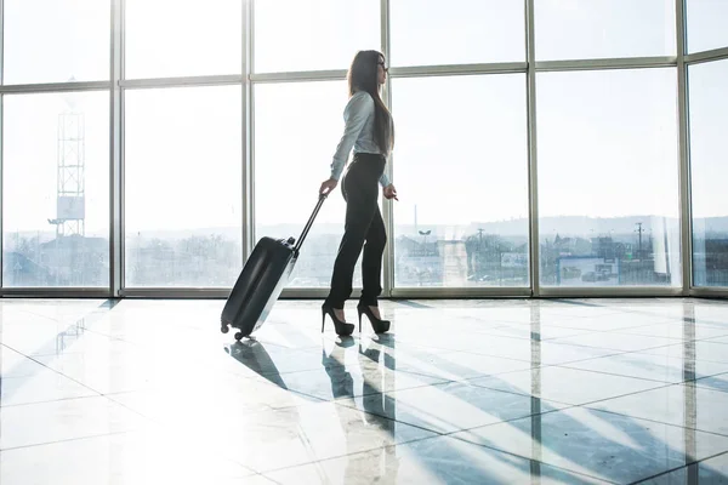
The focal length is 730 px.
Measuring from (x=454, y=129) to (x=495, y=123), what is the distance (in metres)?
0.33

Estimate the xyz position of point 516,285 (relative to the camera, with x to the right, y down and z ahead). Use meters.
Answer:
(1.17, 0.33, 5.59)

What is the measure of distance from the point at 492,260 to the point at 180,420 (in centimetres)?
419

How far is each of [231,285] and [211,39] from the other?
203 centimetres

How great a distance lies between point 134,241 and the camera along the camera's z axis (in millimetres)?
6082

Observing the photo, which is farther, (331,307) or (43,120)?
(43,120)

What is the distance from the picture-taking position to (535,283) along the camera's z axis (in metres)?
5.55

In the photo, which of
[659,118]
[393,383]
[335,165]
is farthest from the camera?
[659,118]

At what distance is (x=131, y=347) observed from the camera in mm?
3008

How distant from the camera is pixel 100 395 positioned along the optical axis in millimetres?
2012

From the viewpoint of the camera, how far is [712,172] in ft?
17.9

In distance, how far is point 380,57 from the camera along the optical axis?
3426 mm

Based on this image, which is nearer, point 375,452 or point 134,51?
point 375,452

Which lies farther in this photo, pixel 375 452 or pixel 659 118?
pixel 659 118

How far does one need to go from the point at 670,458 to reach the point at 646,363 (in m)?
1.17

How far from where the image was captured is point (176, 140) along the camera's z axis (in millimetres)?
6109

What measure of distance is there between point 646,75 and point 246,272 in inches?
154

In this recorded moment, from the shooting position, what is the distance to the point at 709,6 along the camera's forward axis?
5461 mm

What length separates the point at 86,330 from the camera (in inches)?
144

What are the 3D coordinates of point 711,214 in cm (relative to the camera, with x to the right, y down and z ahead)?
(260, -21, 544)

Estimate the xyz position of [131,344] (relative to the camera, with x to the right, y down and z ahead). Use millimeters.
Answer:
(-987, 436, 3086)

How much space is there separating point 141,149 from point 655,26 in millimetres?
4245

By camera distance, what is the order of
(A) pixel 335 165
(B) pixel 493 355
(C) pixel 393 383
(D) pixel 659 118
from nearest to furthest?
(C) pixel 393 383, (B) pixel 493 355, (A) pixel 335 165, (D) pixel 659 118
